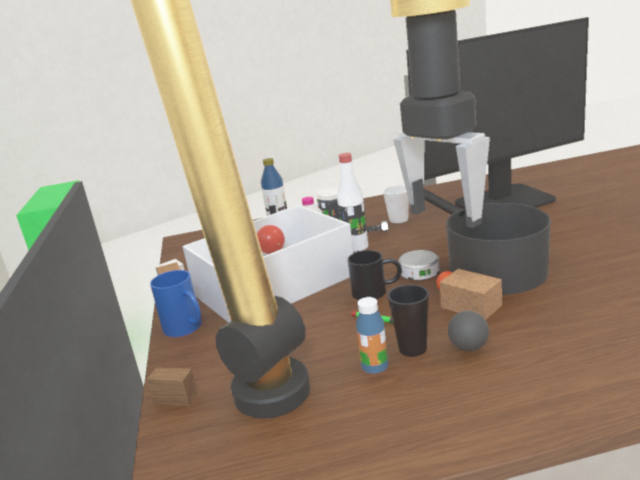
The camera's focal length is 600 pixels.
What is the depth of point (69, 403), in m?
1.15
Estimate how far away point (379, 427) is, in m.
0.85
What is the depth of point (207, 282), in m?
1.22
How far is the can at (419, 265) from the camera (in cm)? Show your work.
True span ≈ 7.6 cm
Edges: (402, 267), (438, 263)
Span in the image = √((438 - 402)² + (267 - 263)²) = 36 px
Distance = focal length · true span / span in the image = 600 · 7.6 / 36 = 126.7 cm
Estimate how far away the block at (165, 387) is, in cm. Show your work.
True span ≈ 7.4 cm
Edges: (148, 387), (195, 387)
Span in the image = 195 - 148 = 47 px
Distance = focal length · true span / span in the image = 600 · 7.4 / 47 = 94.5 cm
